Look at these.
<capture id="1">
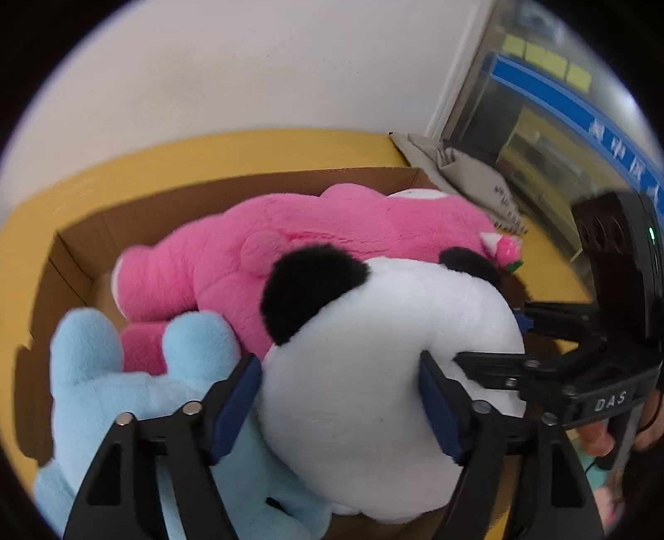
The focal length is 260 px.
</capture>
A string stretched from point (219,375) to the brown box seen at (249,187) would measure 18.3 cm.
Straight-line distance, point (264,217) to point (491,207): 51.8 cm.
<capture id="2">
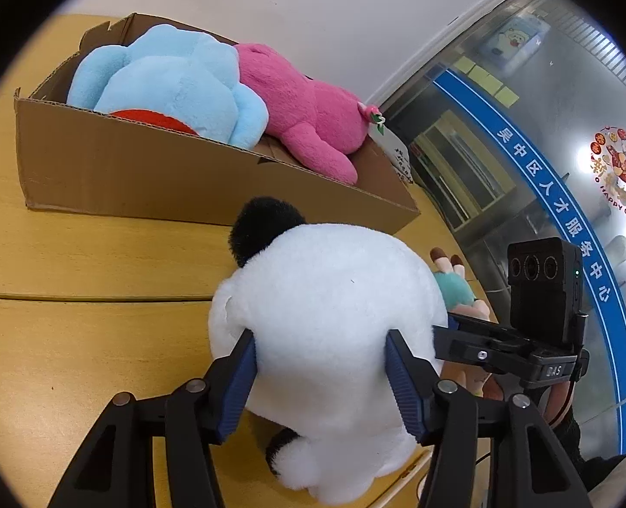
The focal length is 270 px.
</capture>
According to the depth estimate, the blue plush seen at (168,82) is 12.9 cm from the camera.
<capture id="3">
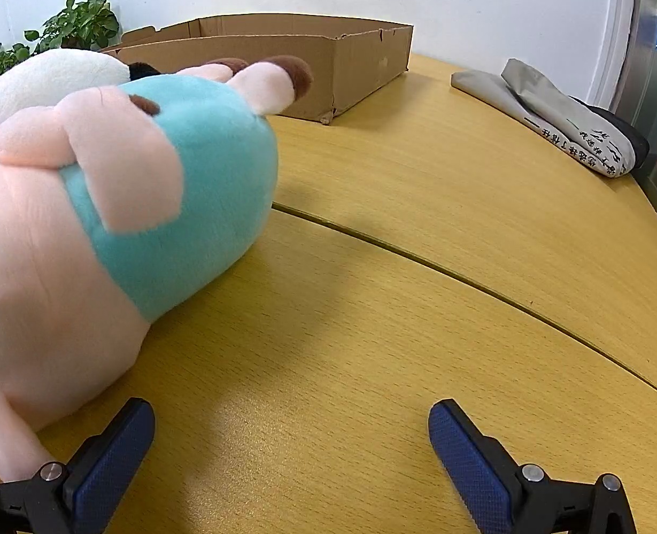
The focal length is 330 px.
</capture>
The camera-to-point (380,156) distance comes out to 25.0 cm.
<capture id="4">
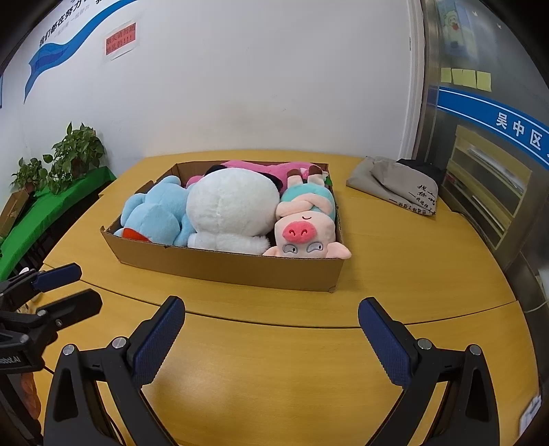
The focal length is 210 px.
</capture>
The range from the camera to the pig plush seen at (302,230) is 28.8 cm.
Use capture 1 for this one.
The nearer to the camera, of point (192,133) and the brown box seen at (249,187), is the brown box seen at (249,187).
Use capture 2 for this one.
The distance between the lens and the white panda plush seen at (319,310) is 10.9 cm.
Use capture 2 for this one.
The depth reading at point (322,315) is 10.8 cm.
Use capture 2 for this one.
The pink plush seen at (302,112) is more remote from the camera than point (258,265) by 21.5 cm.
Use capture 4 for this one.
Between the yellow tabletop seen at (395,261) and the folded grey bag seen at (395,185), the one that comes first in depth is the yellow tabletop.
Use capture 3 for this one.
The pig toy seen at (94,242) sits 7.4 cm from the camera.
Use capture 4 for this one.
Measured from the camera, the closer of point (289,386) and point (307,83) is point (289,386).
